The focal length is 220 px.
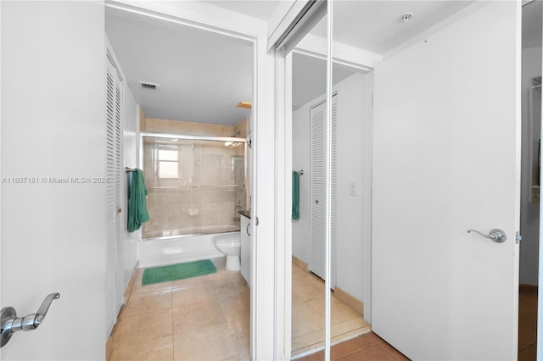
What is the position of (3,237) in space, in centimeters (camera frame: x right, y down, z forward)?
(-58, 13, 47)

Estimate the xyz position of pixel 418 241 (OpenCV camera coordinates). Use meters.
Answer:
(0.70, 0.29, 1.03)

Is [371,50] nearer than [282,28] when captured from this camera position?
Yes

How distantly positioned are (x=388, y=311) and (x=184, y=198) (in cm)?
328

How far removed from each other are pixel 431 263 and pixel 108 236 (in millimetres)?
1947

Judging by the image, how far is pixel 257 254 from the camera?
4.43 feet

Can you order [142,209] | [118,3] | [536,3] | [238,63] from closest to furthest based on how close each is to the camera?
[536,3]
[118,3]
[238,63]
[142,209]

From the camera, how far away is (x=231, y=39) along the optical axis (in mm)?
1317

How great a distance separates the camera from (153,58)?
1774 mm

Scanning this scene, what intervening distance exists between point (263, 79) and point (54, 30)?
36.3 inches

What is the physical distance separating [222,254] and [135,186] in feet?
5.37

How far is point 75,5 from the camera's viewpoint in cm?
73

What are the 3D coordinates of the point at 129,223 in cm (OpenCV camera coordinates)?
(-150, 45, 229)

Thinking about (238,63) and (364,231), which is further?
(238,63)

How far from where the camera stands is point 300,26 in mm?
1111

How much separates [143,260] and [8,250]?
114 inches

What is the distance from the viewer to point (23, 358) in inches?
20.1

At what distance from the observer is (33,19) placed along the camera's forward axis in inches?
22.0

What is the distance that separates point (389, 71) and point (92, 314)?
1.59m

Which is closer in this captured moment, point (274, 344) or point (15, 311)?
point (15, 311)

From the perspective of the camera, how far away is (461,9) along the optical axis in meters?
0.76

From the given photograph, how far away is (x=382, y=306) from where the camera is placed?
3.53 ft

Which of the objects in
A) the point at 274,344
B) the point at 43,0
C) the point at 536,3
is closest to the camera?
the point at 536,3
